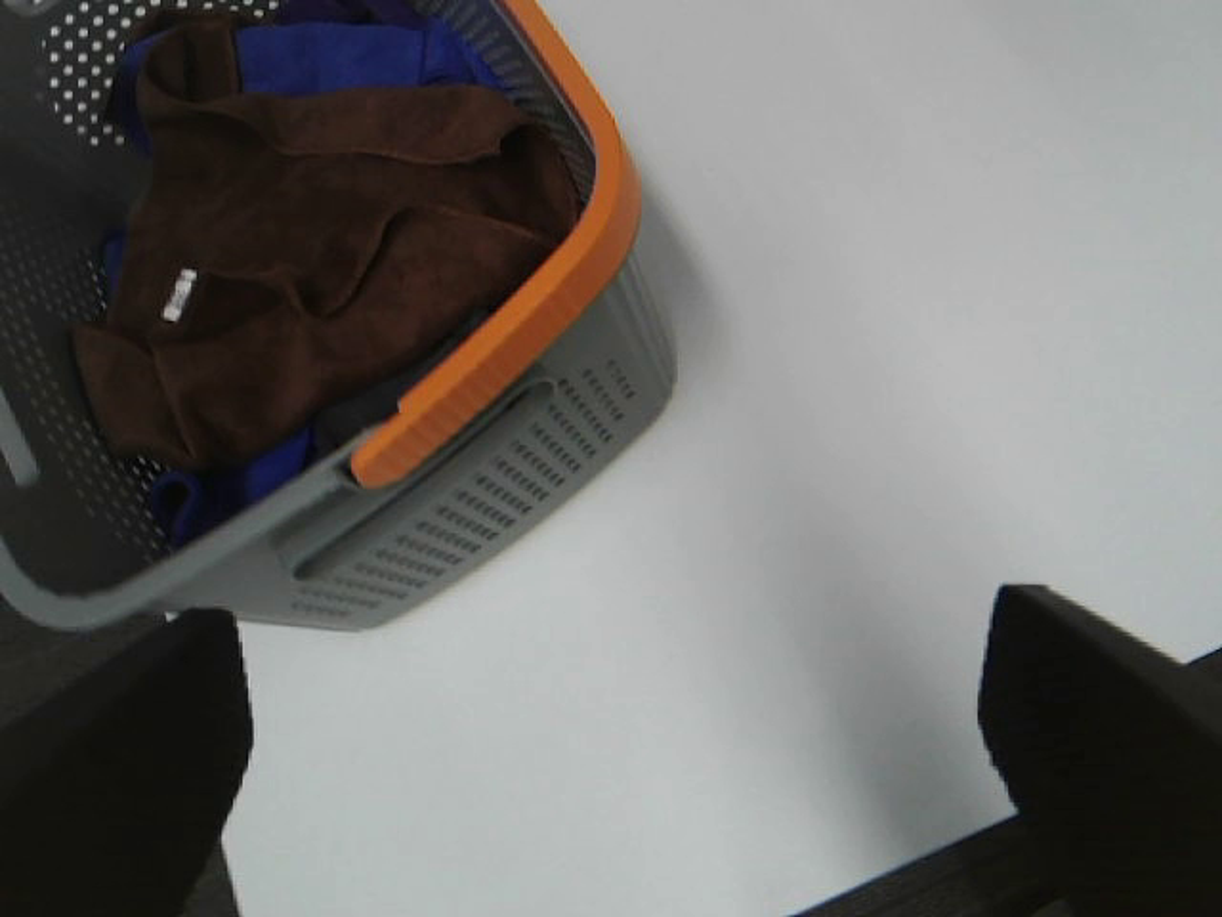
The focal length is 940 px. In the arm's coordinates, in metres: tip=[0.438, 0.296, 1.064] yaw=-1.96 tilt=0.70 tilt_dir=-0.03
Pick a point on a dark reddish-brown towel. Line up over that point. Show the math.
Dark reddish-brown towel: pixel (325, 249)
Going straight down, the gripper lands at: (796, 686)
Gap right in the image: about -0.220 m
Gap up in the image: about 0.210 m
Image right, in the arm's axes = (cos(yaw), sin(yaw)) = (cos(-1.96), sin(-1.96)) = (-0.379, -0.925)
Image up, in the arm's axes = (-sin(yaw), cos(yaw)) = (0.925, -0.379)
Move = gap right * image right + gap up * image up = -0.220 * (-0.379, -0.925) + 0.210 * (0.925, -0.379) = (0.278, 0.124) m
New position = tip + move = (0.438, 0.296) + (0.278, 0.124) = (0.716, 0.420) m
Length of the move = sqrt(0.278^2 + 0.124^2) = 0.304 m
Lined up before moving (within 0.02 m)? 0.304 >= 0.02, so no
